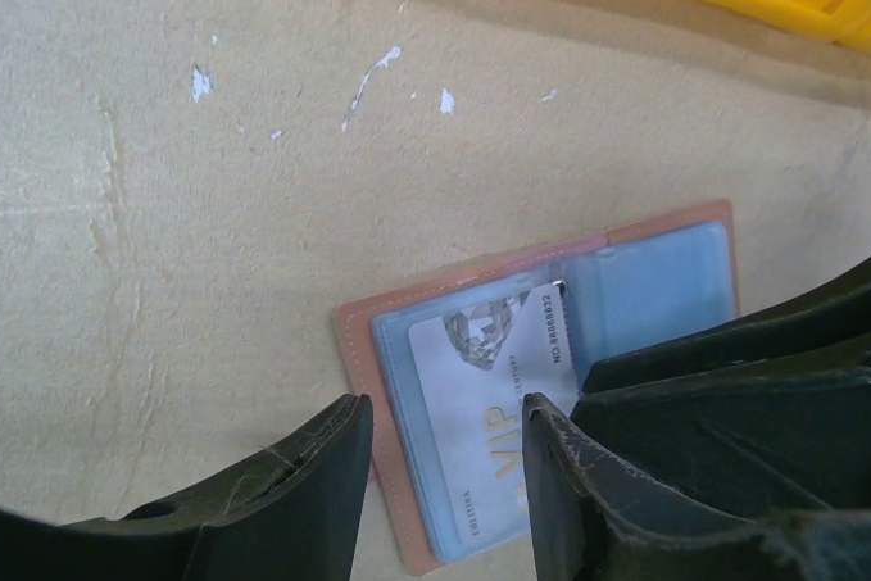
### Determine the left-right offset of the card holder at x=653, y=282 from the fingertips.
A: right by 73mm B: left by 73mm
A

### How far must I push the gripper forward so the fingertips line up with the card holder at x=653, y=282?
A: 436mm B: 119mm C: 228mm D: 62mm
D

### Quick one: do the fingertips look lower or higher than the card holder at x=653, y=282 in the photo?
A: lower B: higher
A

